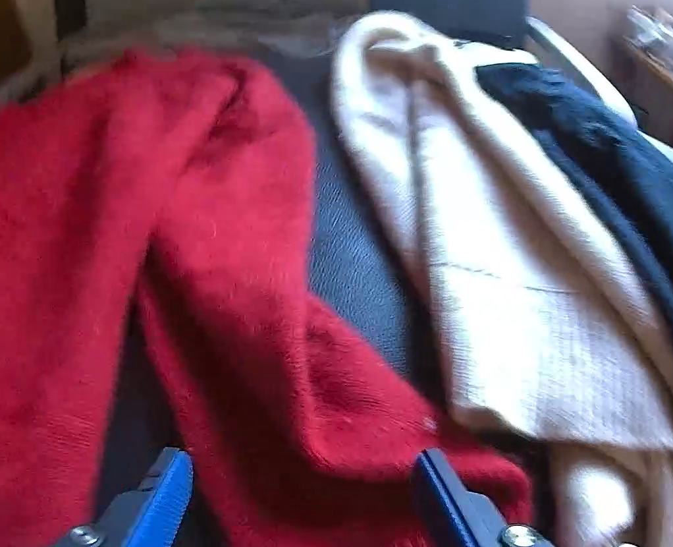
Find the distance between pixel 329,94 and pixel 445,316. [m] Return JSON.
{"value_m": 0.261}
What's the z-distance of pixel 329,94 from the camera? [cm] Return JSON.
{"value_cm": 34.7}
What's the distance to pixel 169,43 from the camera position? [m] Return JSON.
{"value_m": 0.683}
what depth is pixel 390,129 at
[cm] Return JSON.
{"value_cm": 27.9}
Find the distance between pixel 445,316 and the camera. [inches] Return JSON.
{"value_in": 6.7}
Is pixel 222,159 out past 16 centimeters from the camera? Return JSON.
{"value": true}
